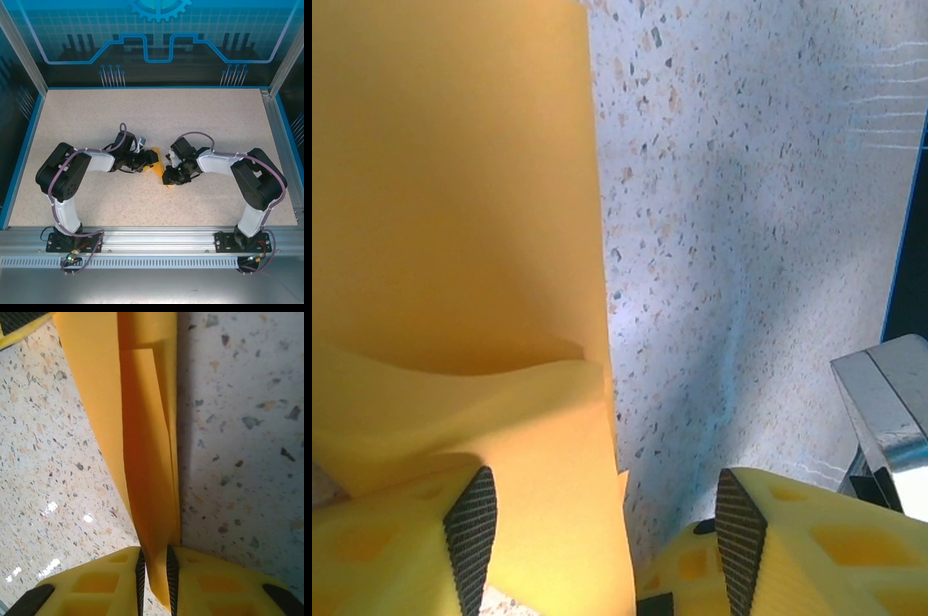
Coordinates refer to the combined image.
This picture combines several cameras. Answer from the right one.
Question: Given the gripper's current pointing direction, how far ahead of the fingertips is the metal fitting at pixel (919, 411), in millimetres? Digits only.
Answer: 18

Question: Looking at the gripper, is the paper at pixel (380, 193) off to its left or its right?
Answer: left

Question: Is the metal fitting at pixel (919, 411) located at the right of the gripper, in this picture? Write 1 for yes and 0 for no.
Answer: 1

